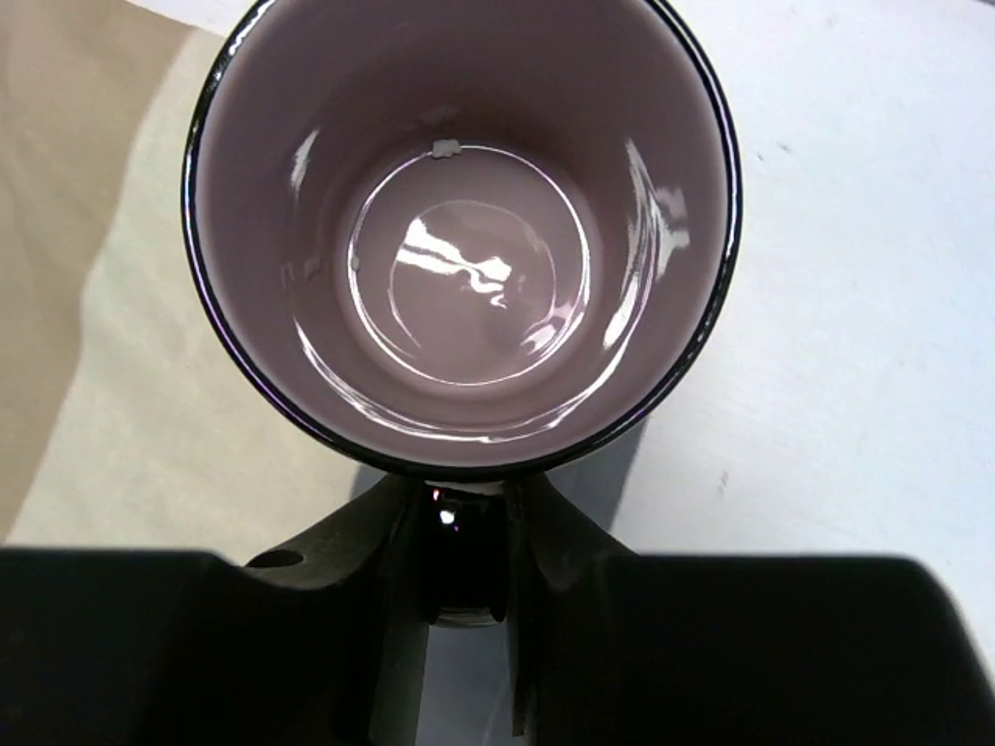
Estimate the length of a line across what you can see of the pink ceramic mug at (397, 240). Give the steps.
Real size ≈ 9.1 cm
Edge pixels: (187, 240), (737, 240)
Size in the image = 737 − 187 = 550 px
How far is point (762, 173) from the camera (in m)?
0.23
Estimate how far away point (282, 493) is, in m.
0.22
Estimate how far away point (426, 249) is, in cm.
14.1
